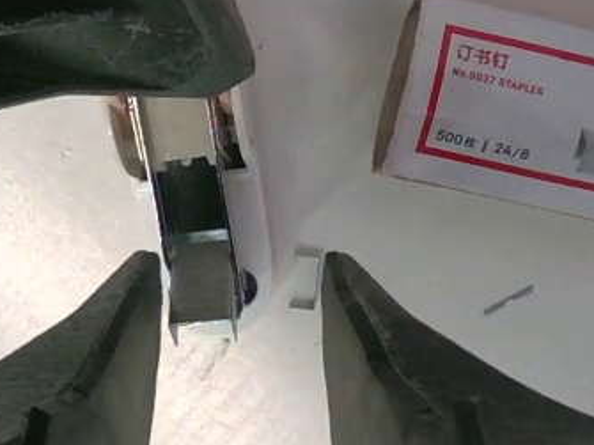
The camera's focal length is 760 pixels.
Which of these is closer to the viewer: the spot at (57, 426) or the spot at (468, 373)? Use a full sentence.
Between the spot at (57, 426) and the spot at (468, 373), the lens is nearest to the spot at (57, 426).
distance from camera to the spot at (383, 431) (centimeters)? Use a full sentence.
In camera coordinates, the spot at (383, 431) has a depth of 8.4cm.
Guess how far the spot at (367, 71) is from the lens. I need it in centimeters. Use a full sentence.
In this image, the depth of the spot at (367, 71) is roughly 16.7cm.
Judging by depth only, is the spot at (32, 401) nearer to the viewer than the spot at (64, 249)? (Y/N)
Y
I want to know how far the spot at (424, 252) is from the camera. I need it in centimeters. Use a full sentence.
From the viewpoint of this photo, the spot at (424, 252) is 17.8cm away.
